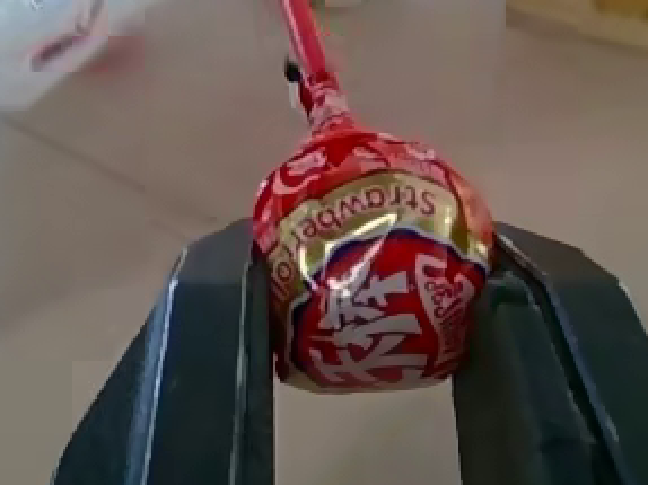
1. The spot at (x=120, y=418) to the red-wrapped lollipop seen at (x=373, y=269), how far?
Somewhere around 2.6 centimeters.
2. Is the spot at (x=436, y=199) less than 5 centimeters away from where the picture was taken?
No.
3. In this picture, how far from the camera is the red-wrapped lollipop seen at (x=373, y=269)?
Maybe 7.9 centimeters.
